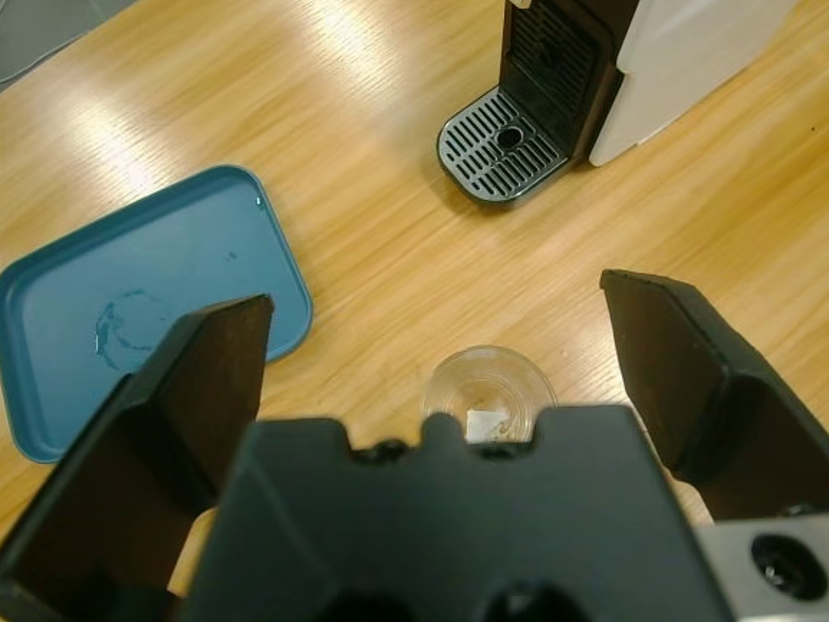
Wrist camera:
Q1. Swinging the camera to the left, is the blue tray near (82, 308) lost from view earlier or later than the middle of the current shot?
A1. later

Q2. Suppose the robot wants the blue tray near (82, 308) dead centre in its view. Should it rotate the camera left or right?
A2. left

